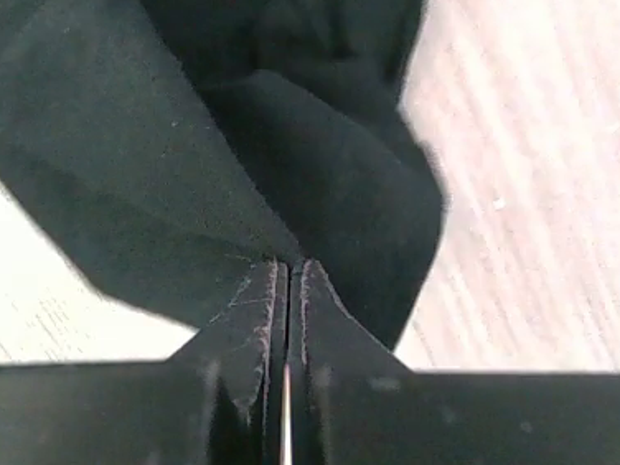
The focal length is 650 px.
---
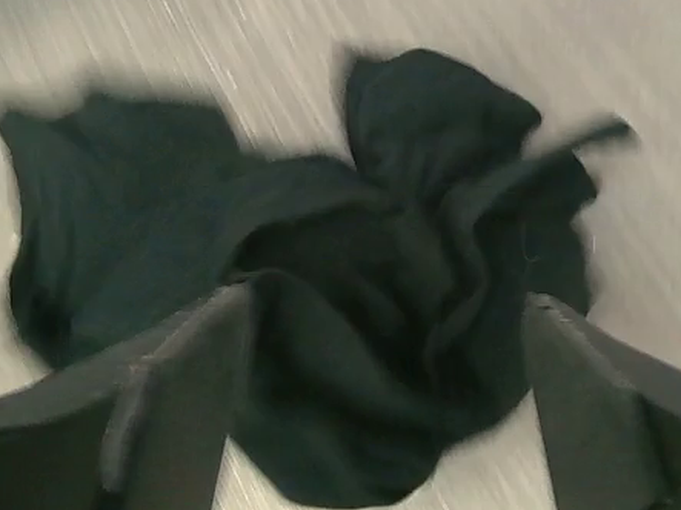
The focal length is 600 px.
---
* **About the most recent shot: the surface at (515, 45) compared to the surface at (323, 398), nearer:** The surface at (323, 398)
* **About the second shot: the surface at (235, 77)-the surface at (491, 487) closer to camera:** The surface at (491, 487)
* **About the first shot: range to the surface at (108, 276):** 10 inches
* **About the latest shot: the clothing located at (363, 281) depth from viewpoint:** 14 inches
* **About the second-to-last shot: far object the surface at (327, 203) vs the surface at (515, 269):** The surface at (515, 269)
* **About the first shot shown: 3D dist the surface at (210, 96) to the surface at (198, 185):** 2 inches
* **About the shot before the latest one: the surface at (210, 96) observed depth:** 9 inches
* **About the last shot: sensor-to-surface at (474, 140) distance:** 14 inches
